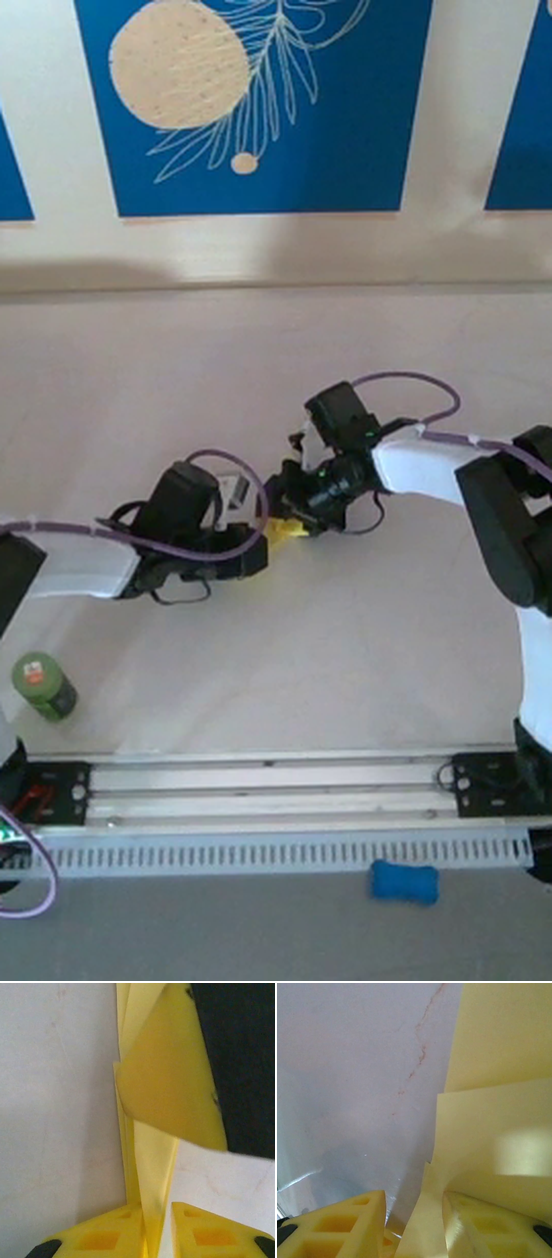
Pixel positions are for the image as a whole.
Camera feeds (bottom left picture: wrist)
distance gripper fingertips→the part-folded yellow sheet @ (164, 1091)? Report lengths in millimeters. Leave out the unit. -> 59
